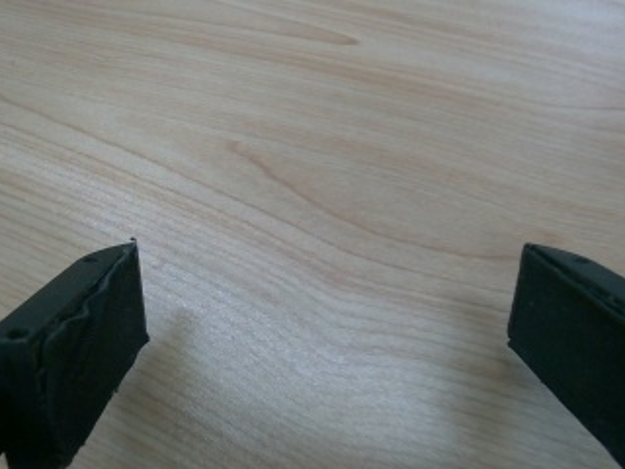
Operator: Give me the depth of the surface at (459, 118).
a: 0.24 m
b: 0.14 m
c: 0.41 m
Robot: b: 0.14 m
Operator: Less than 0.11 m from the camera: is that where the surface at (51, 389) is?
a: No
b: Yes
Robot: b: Yes
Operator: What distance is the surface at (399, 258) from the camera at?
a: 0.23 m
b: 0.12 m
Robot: b: 0.12 m
